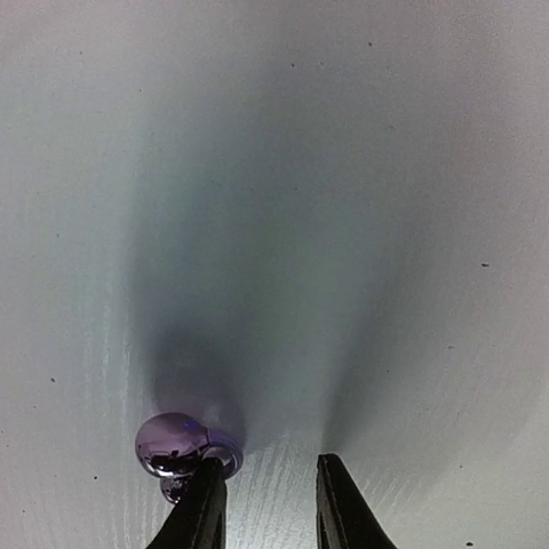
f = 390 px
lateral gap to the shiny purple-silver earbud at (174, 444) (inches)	left by 1
